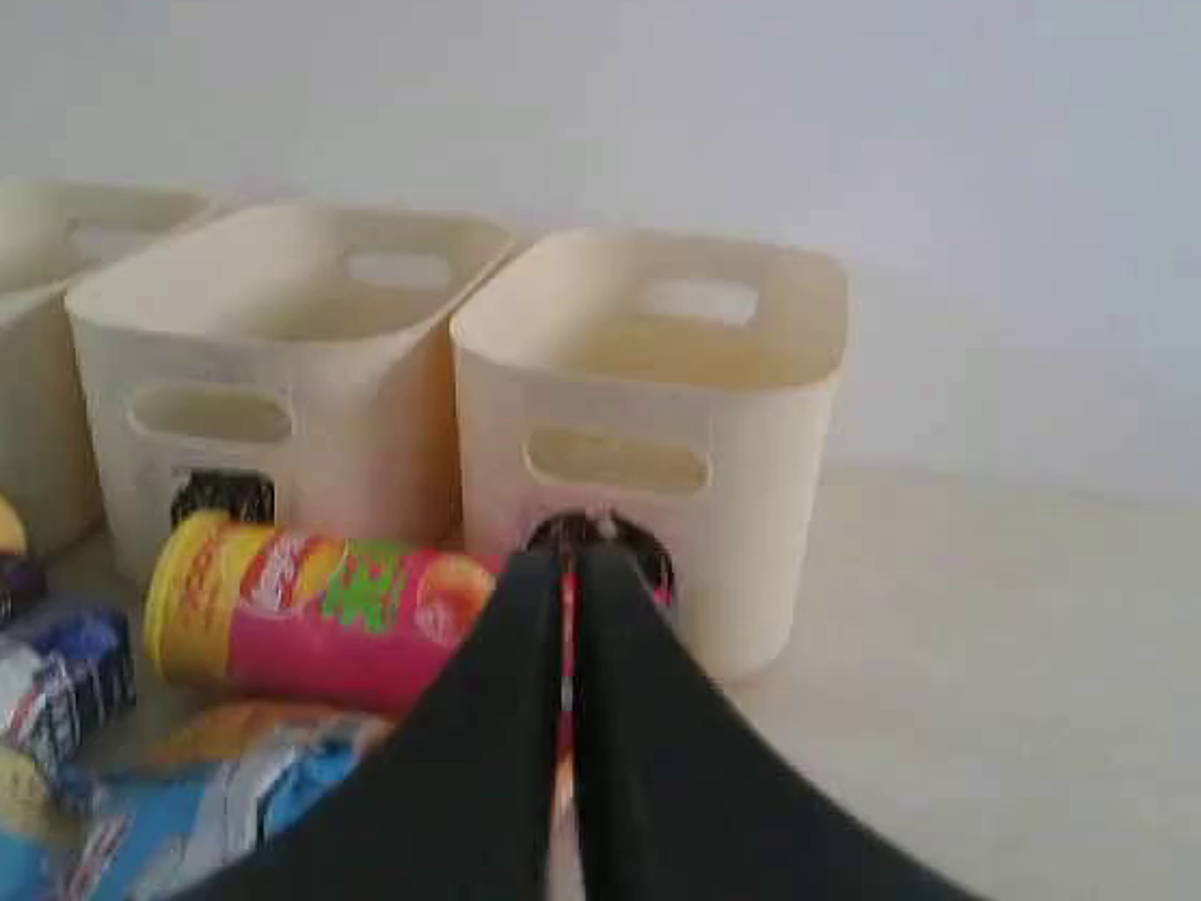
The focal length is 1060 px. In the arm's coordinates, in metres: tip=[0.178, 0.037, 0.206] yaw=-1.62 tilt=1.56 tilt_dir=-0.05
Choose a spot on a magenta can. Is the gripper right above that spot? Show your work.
Magenta can: pixel (314, 610)
Spot straight below the gripper: below the image
Offset right in the image: about -0.100 m
Offset up in the image: about 0.261 m
Image right, in the arm's axes = (cos(yaw), sin(yaw)) = (cos(-1.62), sin(-1.62)) = (-0.049, -0.999)
Image up, in the arm's axes = (-sin(yaw), cos(yaw)) = (0.999, -0.049)
Move = offset right * image right + offset up * image up = -0.100 * (-0.049, -0.999) + 0.261 * (0.999, -0.049) = (0.266, 0.087) m
Target = tip + move = (0.178, 0.037) + (0.266, 0.087) = (0.444, 0.124) m
Length of the move = sqrt(0.266^2 + 0.087^2) = 0.280 m
Lined up (within 0.02 m)? 0.280 >= 0.02, so no
